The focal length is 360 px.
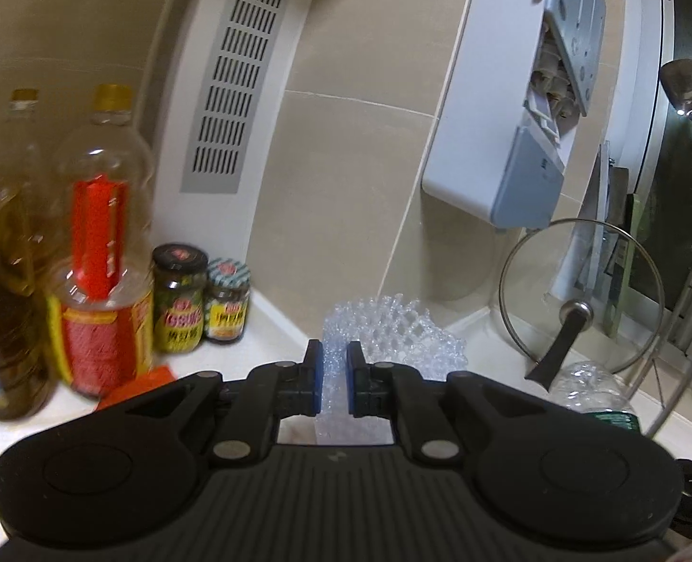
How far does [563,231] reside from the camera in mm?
607

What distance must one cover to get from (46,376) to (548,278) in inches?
31.78

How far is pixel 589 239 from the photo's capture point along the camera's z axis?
59.1 cm

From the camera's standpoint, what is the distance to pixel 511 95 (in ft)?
0.752

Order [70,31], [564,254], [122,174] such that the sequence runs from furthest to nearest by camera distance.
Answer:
[564,254] → [70,31] → [122,174]

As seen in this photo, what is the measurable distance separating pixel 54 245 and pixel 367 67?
1.121 feet

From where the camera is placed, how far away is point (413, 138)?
0.294m

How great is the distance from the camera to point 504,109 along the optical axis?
0.774 ft

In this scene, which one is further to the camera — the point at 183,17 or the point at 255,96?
the point at 255,96

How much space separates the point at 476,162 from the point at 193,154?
0.994ft

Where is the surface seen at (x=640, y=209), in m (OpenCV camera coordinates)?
(0.548, -0.123, 0.485)

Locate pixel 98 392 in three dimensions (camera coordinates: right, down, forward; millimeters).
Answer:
(-233, 110, 268)

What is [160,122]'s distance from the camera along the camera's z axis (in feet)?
1.063

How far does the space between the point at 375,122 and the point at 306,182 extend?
0.366 ft

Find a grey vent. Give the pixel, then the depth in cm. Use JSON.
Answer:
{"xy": [241, 84], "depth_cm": 36.1}

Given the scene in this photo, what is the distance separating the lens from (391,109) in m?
0.305

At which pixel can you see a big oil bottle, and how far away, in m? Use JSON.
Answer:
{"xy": [103, 245], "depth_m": 0.224}

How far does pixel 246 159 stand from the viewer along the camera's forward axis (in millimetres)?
420

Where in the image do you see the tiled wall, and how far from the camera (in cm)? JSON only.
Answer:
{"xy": [346, 160], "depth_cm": 34.9}
